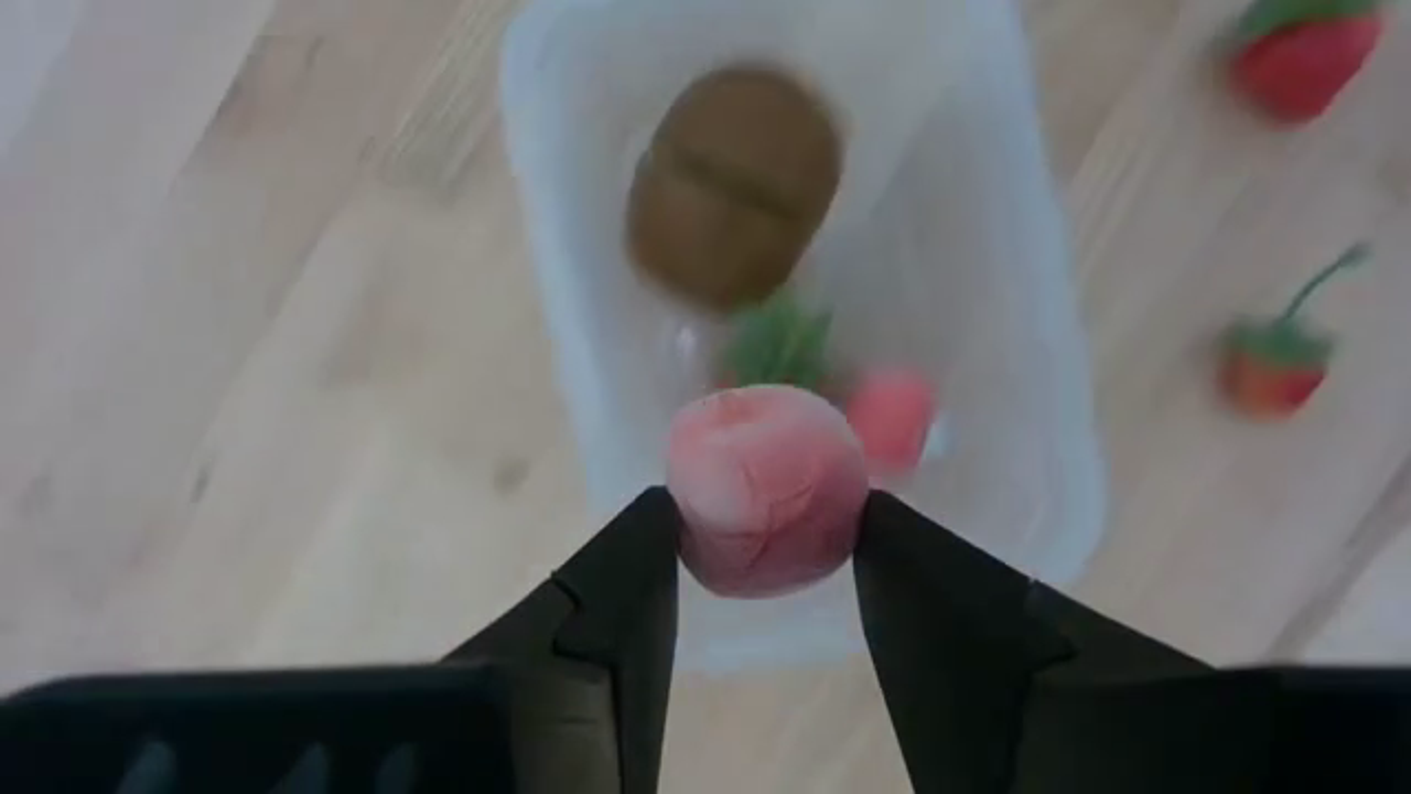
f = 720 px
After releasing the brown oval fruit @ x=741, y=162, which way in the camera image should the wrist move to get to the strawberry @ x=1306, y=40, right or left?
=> Right
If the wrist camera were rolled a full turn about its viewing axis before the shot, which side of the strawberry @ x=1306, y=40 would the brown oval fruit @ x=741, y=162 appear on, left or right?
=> Left
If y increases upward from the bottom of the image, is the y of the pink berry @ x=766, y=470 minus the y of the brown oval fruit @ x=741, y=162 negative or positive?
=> Negative
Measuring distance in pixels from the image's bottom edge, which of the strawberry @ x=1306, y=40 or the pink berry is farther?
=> The strawberry
